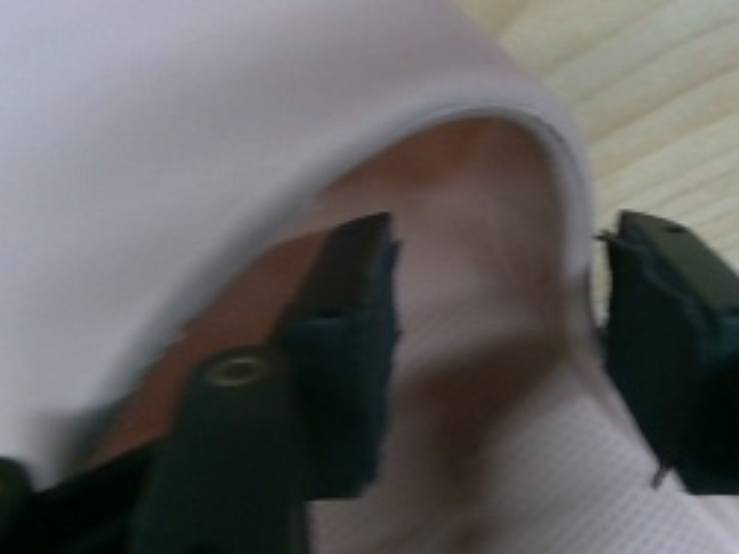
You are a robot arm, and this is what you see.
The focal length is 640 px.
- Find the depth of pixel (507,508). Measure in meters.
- 0.13 m.
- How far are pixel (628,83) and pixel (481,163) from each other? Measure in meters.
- 0.05 m.
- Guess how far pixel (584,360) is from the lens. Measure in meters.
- 0.13 m.
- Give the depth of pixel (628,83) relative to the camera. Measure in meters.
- 0.15 m.
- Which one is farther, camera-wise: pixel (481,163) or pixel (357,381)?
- Pixel (481,163).
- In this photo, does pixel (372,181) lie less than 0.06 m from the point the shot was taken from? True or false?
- False.
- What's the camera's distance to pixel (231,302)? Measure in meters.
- 0.13 m.
